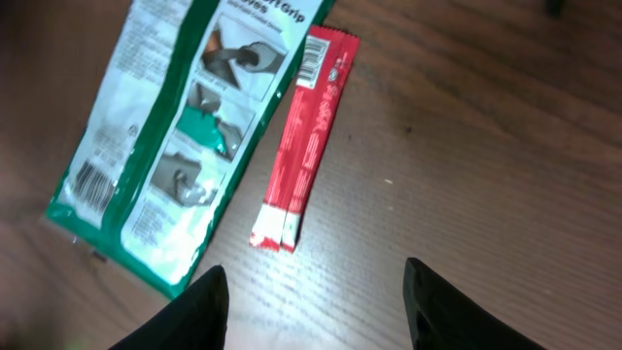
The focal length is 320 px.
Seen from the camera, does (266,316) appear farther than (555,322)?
Yes

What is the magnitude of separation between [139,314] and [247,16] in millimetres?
259

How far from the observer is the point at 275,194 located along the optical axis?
216 millimetres

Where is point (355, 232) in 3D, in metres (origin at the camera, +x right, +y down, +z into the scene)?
(0.033, 0.041, 0.219)

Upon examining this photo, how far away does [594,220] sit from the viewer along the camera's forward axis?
0.18 m

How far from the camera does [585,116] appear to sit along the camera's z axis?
0.585ft

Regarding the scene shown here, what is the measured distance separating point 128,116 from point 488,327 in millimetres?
257

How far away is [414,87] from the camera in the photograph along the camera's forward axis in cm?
19.9

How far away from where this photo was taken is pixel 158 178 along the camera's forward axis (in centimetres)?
23.4

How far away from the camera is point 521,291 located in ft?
0.65

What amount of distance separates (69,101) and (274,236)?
0.694ft

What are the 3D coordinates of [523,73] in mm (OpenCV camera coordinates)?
(126, -59, 184)

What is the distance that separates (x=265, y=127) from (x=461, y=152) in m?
0.13

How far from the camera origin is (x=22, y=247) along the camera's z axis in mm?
298

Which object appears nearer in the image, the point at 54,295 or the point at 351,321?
the point at 351,321

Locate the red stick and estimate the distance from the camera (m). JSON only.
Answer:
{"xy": [306, 136], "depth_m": 0.210}

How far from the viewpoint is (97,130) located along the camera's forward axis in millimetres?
246
